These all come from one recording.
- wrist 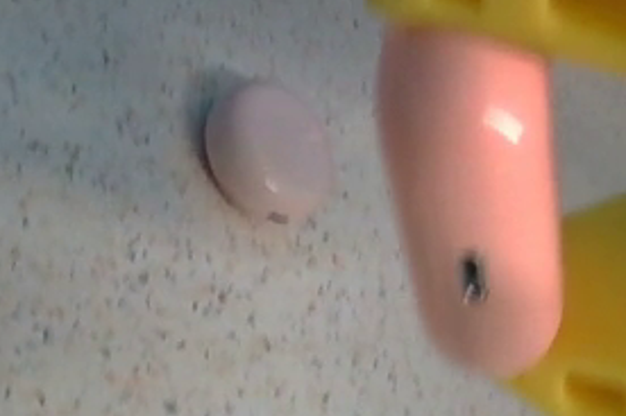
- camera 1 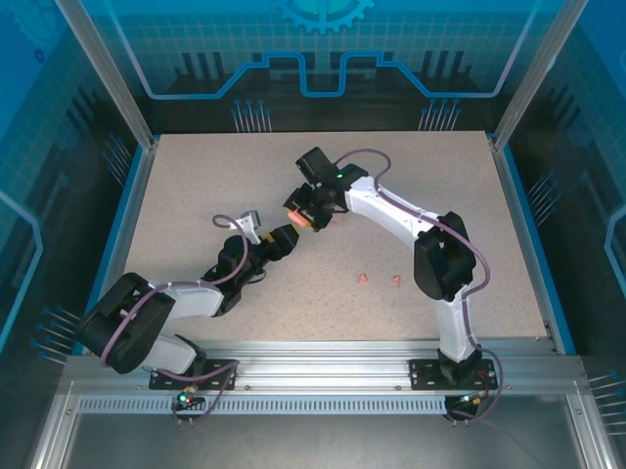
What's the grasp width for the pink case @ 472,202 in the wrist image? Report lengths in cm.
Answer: 2.0 centimeters
